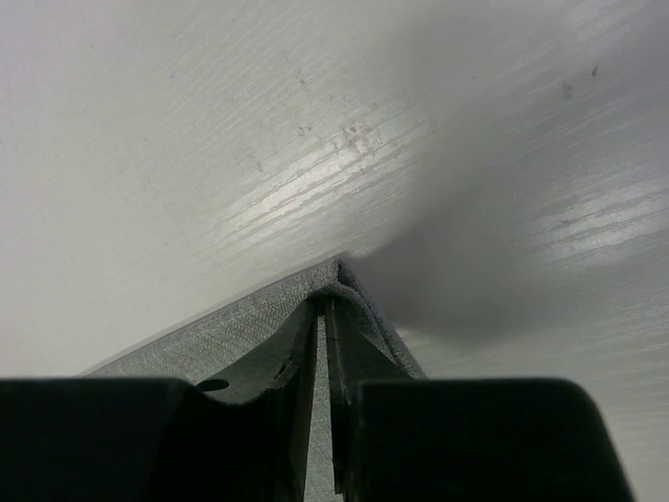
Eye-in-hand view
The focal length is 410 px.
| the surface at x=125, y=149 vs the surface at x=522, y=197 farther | The surface at x=125, y=149 |
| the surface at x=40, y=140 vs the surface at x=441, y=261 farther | The surface at x=40, y=140 |
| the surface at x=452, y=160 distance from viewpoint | 12.0 centimeters |
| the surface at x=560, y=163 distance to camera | 11.2 centimeters |
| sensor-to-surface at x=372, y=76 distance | 11.9 centimeters |
